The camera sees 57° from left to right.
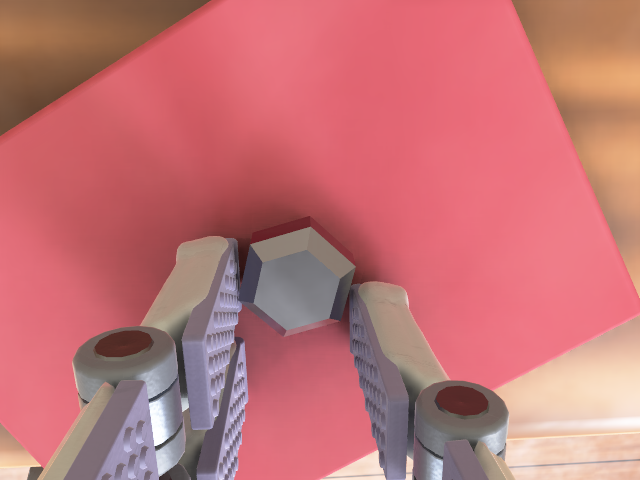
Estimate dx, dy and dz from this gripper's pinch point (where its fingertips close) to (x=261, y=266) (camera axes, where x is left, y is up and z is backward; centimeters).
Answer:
(0.8, 2.0, 0.1)

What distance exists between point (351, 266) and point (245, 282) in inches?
0.95

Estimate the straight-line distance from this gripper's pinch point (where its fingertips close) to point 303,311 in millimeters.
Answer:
10

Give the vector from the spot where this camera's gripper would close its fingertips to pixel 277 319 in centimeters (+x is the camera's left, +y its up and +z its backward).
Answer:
(0.5, 0.8, -0.4)

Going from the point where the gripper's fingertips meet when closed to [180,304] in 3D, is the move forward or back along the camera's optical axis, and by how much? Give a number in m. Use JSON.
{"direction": "back", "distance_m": 0.027}

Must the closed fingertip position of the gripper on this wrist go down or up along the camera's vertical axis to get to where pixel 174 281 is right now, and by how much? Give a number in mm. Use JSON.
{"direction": "up", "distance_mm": 18}

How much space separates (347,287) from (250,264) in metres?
0.023

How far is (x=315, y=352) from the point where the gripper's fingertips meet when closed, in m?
0.023

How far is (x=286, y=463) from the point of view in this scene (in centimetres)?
16.4

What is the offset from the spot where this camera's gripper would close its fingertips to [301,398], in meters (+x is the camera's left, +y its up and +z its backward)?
(0.000, -0.016, -0.027)

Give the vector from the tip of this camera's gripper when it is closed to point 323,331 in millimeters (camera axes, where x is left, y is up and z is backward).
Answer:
(-6, 2, -20)

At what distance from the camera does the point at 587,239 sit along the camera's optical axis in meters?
0.147

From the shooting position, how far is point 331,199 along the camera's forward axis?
0.139 metres

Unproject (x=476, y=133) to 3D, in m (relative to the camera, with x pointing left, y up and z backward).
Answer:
(-0.036, 0.024, -0.136)

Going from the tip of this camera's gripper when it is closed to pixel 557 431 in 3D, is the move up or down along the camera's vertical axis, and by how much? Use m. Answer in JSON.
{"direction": "down", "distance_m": 0.036}

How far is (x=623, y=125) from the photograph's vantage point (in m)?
0.158

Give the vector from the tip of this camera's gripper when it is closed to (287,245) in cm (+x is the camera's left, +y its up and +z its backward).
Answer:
(0.2, 2.4, 0.0)

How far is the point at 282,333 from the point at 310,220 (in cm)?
2.7

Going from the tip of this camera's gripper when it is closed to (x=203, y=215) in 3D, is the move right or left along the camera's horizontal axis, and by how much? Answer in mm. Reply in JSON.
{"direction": "left", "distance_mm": 22}

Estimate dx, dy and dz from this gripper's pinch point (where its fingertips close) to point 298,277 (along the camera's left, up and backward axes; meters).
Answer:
(0.000, 0.017, 0.000)
